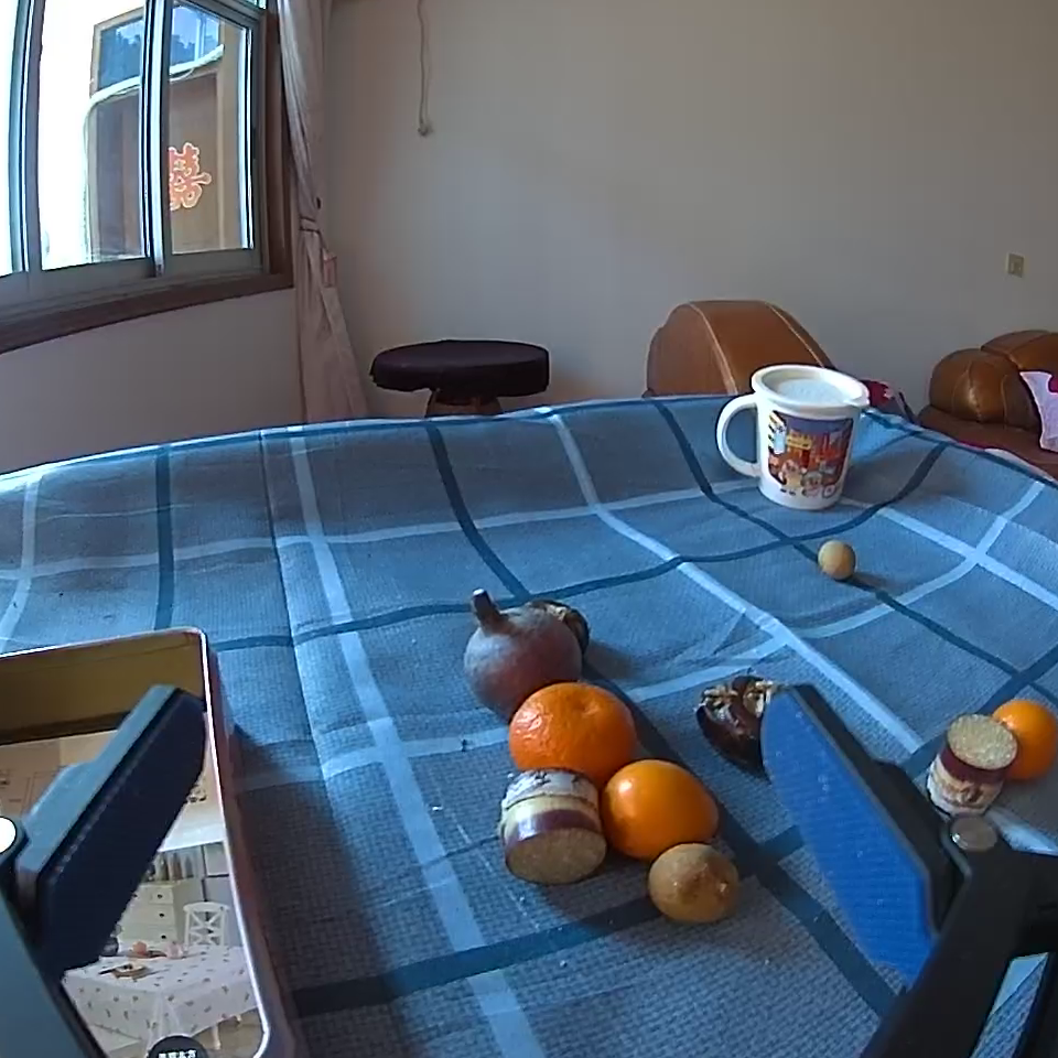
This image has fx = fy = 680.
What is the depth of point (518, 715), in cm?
24.4
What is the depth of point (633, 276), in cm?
243.9
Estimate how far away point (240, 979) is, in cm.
15.7
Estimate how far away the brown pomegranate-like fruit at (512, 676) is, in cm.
28.8
